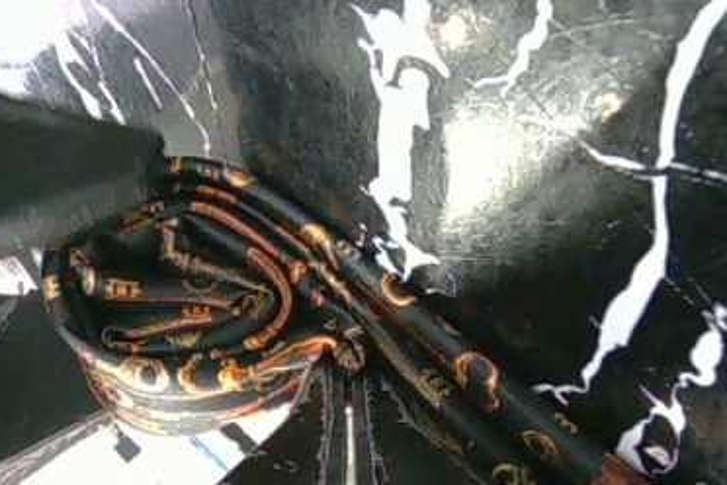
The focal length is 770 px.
left/right distance from the fingertips to the black patterned scarf
Answer in millimeters. Reply in plain English.

I'd say 28mm left.

How far does the black patterned scarf lie from the point of view of this shot? Answer in millimeters. Reply in plain English.

141mm, roughly.

